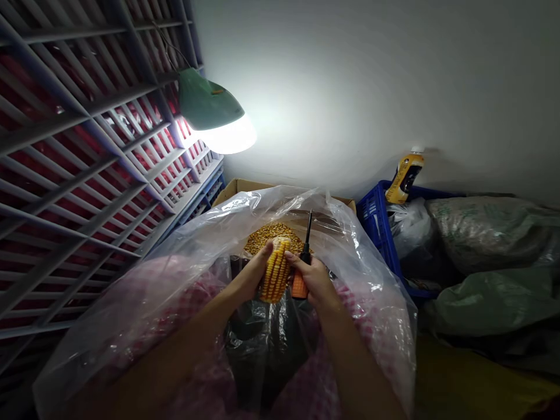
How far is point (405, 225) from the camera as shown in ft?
1.607

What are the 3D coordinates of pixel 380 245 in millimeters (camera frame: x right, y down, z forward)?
(276, 130, 470)

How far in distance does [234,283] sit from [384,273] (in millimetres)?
245

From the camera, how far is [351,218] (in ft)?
1.325

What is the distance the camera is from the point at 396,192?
0.517 meters

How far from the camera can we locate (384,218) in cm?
48.2

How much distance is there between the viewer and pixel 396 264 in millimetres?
392

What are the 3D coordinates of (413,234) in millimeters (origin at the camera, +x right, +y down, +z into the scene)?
(377, 94, 473)

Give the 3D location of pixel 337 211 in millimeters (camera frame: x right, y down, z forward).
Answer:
(146, 5, 447)

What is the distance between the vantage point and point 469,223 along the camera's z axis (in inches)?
16.49

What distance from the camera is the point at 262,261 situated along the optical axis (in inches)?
11.14

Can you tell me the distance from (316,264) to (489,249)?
430 mm

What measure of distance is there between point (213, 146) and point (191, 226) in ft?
0.711

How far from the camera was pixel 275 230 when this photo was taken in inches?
29.24

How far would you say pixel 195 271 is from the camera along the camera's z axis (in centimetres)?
27.6
